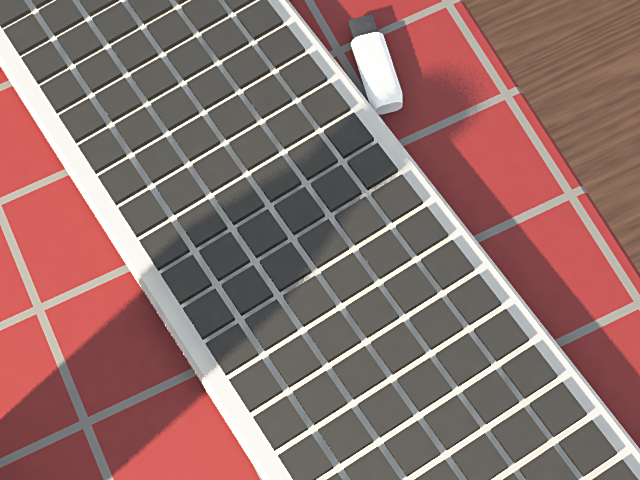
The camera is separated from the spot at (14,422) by 54 centimetres.
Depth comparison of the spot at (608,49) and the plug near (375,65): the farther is the spot at (608,49).
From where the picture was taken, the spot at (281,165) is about 56 centimetres away.
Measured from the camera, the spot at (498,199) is 57 centimetres away.
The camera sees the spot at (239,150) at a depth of 57 centimetres.
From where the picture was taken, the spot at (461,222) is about 55 centimetres away.
